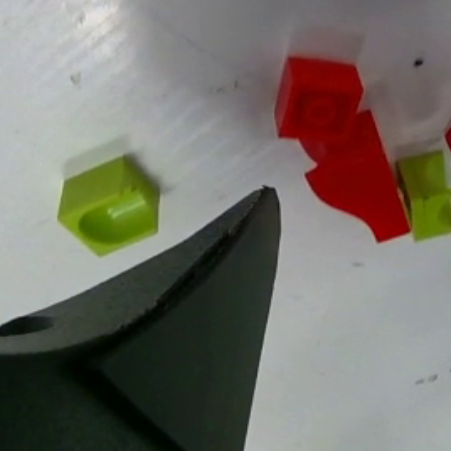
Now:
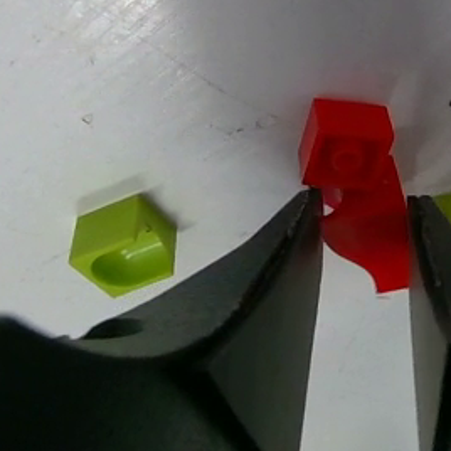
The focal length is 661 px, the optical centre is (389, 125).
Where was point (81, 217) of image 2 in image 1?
[68, 180]
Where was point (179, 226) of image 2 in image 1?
[161, 189]
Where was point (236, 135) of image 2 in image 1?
[216, 95]
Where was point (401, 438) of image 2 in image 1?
[380, 418]
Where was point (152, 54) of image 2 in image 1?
[137, 13]
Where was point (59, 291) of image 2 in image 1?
[46, 259]
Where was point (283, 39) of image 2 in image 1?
out of view
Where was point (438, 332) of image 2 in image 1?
on the gripper
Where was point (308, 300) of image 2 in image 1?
on the gripper
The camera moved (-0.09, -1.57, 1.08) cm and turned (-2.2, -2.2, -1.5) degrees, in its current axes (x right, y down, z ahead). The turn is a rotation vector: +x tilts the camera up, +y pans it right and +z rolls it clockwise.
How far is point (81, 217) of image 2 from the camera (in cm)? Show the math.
Match in image 1: (68, 180)
Lens distortion: small
Corrected for the turn = (68, 180) rotated by (2.2, 2.2, 1.5) degrees = (98, 146)
Disparity in y = 146 − 217 = -71 px
Pixels from centre = 146 − 125 = 21 px
Depth = (focal length × move down − pixels from centre × move ahead) ÷ disparity = (661 × (-1.57) − 21 × 1.08) ÷ (-71) = (-1037.77 − 22.68) ÷ (-71) = -1060.45 ÷ (-71) = 14.9 cm
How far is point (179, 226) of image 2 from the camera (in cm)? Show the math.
Match in image 1: (161, 189)
Lens distortion: small
Corrected for the turn = (161, 189) rotated by (2.2, 2.2, 1.5) degrees = (188, 157)
Disparity in y = 157 − 226 = -69 px
Pixels from centre = 157 − 125 = 32 px
Depth = (focal length × move down − pixels from centre × move ahead) ÷ disparity = (661 × (-1.57) − 32 × 1.08) ÷ (-69) = (-1037.77 − 34.56) ÷ (-69) = -1072.33 ÷ (-69) = 15.5 cm
